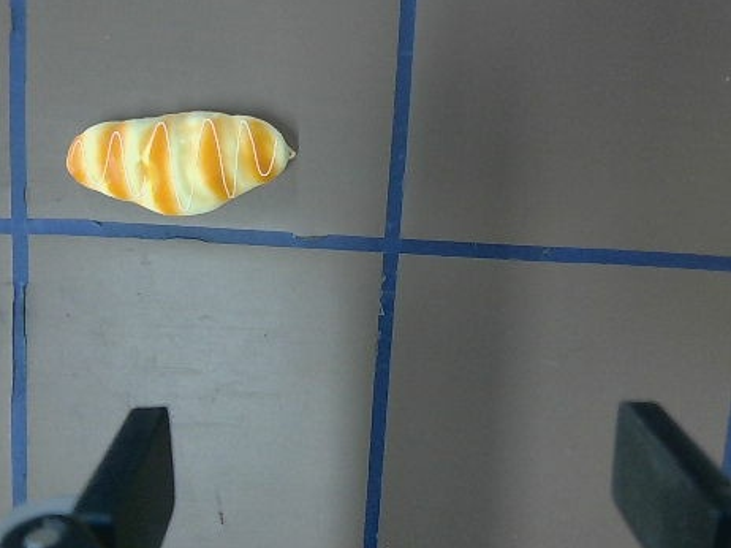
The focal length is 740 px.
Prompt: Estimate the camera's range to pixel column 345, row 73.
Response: Approx. 45.6 centimeters

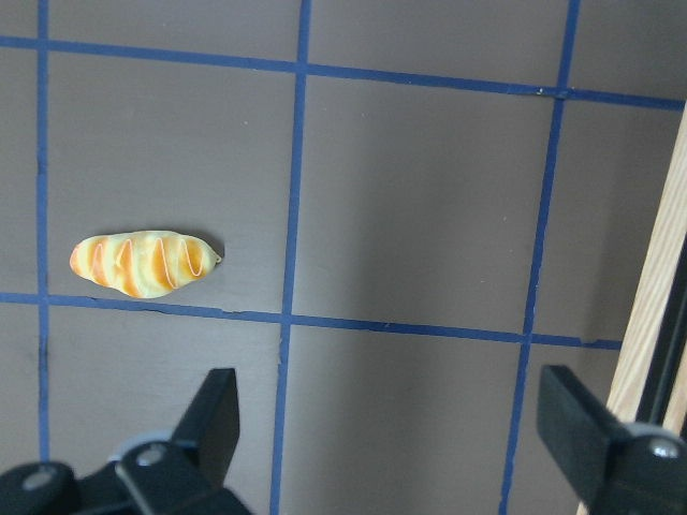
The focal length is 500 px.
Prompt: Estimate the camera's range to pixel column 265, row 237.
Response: Approx. 48.3 centimeters

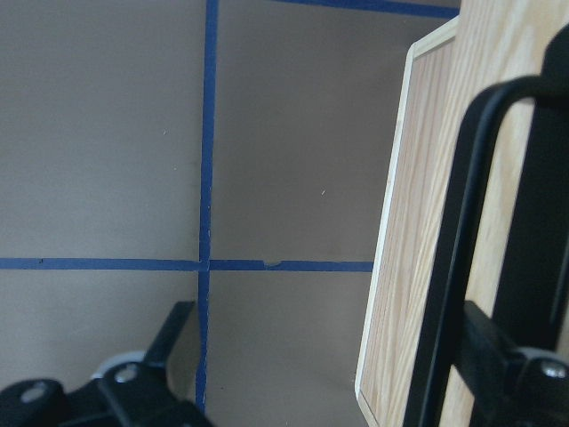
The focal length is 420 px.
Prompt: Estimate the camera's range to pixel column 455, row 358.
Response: Approx. 14.0 centimeters

